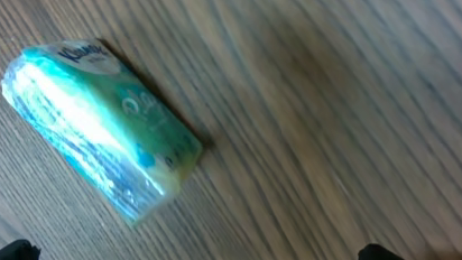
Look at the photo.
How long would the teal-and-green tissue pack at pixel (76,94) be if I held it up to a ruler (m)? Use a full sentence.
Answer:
In real life, the teal-and-green tissue pack at pixel (76,94) is about 0.078 m long.
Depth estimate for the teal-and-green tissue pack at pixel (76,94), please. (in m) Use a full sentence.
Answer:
From the viewpoint of this photo, the teal-and-green tissue pack at pixel (76,94) is 0.134 m away.
